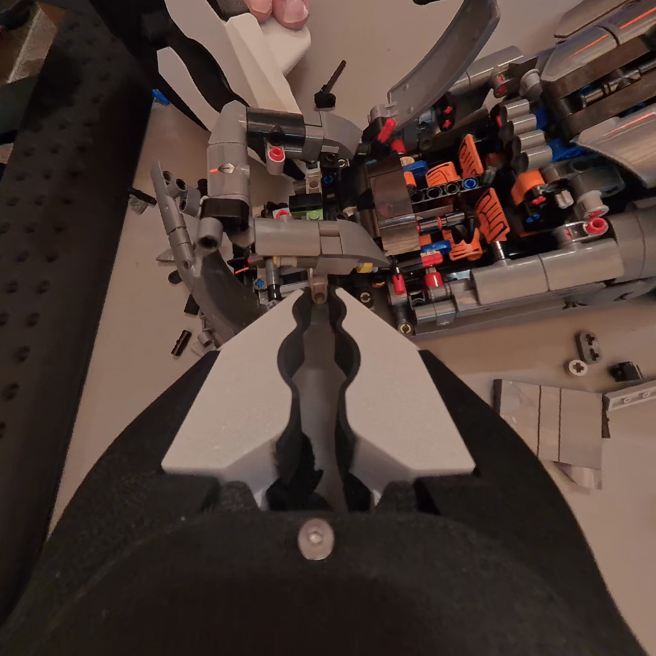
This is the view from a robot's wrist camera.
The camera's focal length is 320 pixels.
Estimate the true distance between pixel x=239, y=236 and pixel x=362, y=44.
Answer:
21.6 centimeters
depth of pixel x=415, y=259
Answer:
14.2 centimeters
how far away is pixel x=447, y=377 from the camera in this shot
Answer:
8.7 centimeters
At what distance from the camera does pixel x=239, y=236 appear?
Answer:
11.4 centimeters
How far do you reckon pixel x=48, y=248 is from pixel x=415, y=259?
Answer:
23.1 centimeters
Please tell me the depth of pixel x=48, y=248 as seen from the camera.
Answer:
20.2 centimeters
